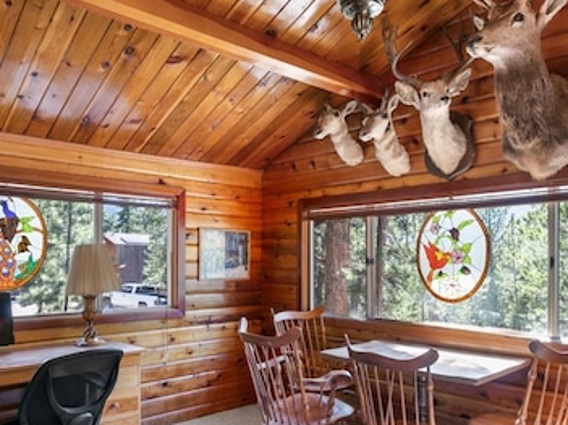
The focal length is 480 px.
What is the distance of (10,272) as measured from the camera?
11.2 ft

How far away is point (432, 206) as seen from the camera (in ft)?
12.5

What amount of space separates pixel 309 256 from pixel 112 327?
1941mm

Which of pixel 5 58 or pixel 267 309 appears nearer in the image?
pixel 5 58

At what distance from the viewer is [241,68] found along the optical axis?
145 inches

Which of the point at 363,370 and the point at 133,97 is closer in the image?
the point at 363,370

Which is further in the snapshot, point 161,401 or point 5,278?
point 161,401

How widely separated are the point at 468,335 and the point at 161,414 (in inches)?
103

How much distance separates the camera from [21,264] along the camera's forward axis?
3.48m

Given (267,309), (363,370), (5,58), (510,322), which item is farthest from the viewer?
(267,309)

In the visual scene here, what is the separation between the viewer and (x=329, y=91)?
4125 mm

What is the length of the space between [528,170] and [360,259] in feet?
5.18

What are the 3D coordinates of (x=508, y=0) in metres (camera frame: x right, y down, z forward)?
(1.52, -1.43, 3.50)

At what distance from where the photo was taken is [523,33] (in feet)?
9.36

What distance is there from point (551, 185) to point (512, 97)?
0.64m

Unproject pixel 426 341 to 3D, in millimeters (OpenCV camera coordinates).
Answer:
(1072, 992, 3724)

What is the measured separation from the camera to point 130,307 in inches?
161

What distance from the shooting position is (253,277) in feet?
16.6

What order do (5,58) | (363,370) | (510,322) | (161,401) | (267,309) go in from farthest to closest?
(267,309) > (161,401) > (510,322) > (5,58) > (363,370)

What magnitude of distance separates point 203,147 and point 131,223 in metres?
0.95

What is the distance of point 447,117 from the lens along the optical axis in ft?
11.2

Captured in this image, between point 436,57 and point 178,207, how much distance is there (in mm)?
2490

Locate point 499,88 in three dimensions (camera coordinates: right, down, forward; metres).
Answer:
(1.30, -0.75, 3.11)
